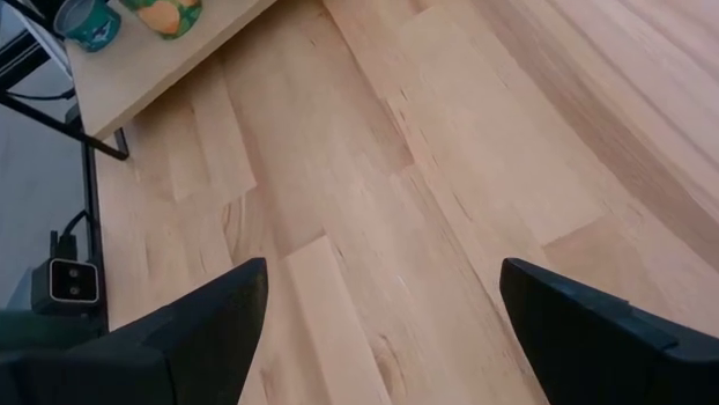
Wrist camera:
**Who's closer to the camera, point (128, 127) or point (651, 58)?**
Point (651, 58)

**Compute the depth of point (445, 352) in camera coordinates.**
25.4 cm

**What is the depth separation between point (223, 185) and point (69, 110), the farther of the two?**
12.3 cm

**How much distance separates the camera from point (188, 360)?**
6.4 cm

**i need the depth for point (343, 296)**
29.1 cm

**If I drew a straight line from point (343, 296) to point (128, 127), how long would it be?**
35.4 cm

